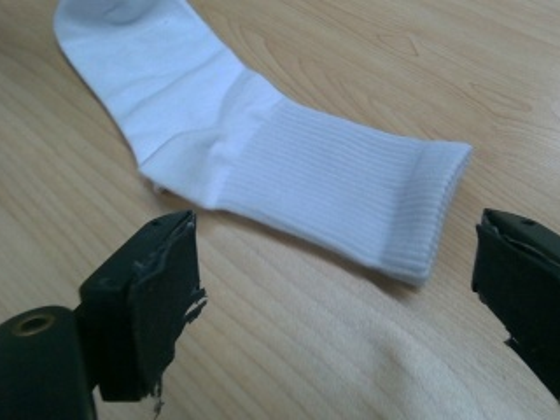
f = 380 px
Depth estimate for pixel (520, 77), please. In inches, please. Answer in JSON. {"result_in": 8.6}
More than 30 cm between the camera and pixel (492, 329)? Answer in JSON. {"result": false}
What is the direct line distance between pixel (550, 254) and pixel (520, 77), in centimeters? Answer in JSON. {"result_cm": 19.4}
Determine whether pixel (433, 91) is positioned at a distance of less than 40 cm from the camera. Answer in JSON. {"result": true}
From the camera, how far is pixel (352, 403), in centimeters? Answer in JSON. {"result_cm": 14.4}
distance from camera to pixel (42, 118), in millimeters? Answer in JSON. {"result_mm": 231}
